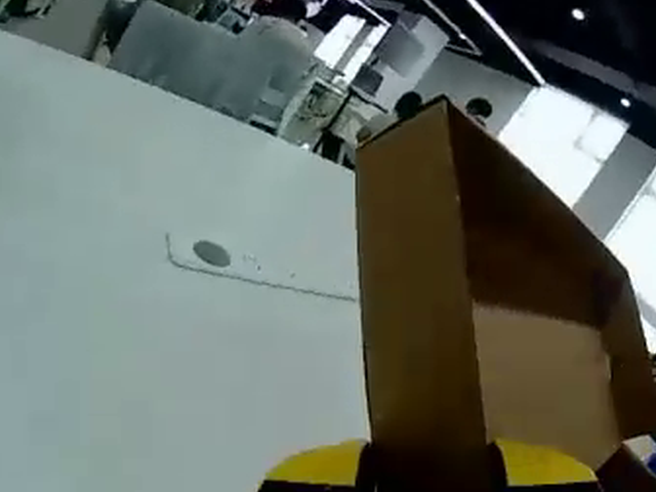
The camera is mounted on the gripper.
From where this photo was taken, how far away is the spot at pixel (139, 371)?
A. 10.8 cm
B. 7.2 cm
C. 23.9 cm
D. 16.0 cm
C. 23.9 cm
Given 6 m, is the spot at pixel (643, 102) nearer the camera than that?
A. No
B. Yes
B. Yes
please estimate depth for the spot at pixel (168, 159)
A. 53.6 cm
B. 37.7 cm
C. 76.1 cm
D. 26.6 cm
A. 53.6 cm
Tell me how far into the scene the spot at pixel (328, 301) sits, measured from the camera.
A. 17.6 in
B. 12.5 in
A. 17.6 in
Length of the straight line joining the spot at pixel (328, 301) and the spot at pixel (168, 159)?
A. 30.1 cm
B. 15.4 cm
A. 30.1 cm
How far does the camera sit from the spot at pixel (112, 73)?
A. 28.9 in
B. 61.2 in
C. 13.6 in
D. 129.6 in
A. 28.9 in
